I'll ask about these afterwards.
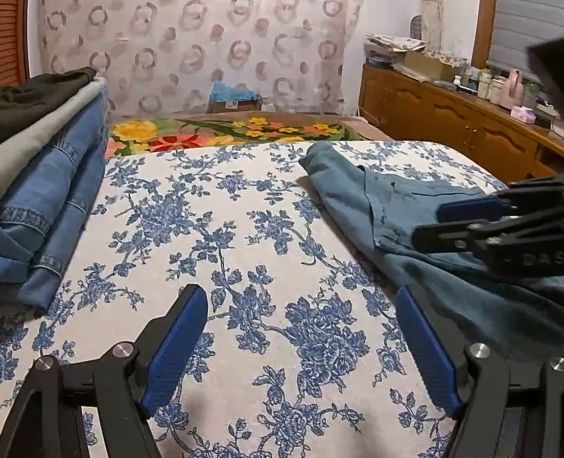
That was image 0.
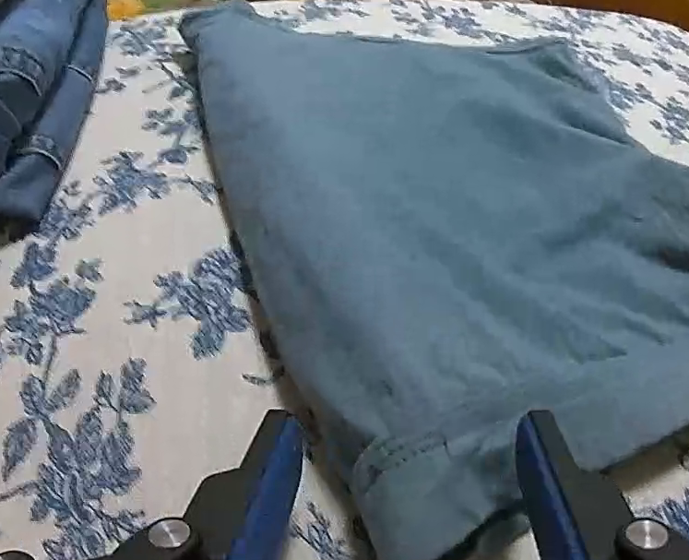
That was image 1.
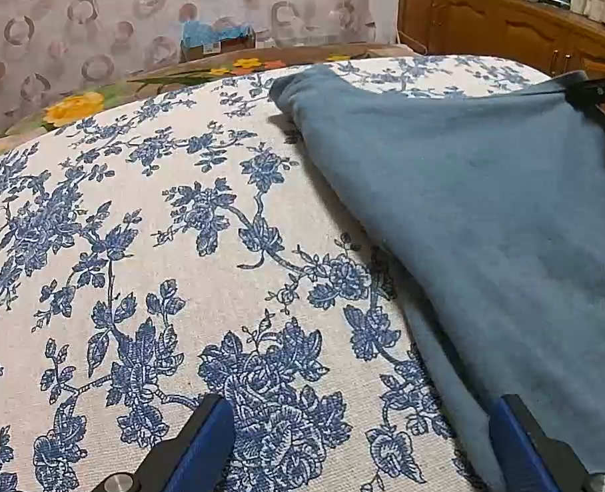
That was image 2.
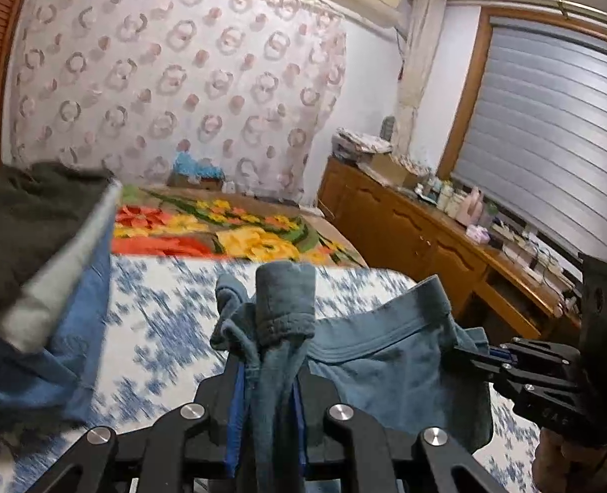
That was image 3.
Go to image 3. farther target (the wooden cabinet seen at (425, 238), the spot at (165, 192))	the wooden cabinet seen at (425, 238)
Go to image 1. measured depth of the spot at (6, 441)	5.5 inches
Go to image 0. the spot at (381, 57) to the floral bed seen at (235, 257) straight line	83.1 inches
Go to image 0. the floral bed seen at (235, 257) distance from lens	8.7 inches
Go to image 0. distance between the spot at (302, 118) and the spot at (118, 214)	50.7 inches
